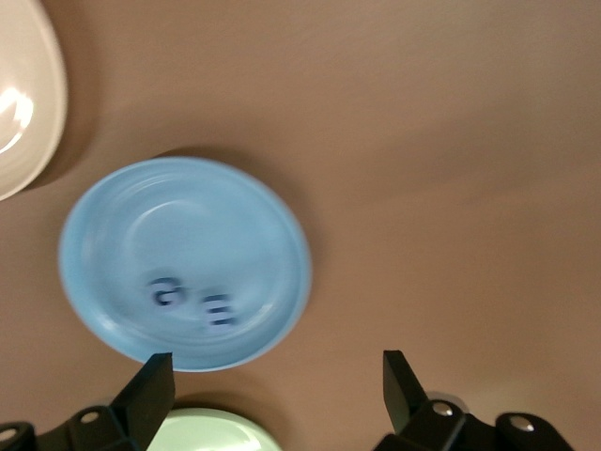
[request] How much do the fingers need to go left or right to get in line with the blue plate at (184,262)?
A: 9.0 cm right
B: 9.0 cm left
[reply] B
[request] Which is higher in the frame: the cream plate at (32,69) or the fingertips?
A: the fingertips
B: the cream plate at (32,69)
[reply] B
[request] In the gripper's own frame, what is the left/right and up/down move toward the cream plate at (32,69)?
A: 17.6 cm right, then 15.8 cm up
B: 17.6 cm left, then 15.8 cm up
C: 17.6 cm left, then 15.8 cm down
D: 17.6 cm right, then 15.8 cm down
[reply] B
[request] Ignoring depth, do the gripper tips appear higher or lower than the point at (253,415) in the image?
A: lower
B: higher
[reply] B
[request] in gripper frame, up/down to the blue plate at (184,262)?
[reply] 1.1 cm up
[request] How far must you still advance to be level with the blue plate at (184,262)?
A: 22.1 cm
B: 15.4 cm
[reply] B
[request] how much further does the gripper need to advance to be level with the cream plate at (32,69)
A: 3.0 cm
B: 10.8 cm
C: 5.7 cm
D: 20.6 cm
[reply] B
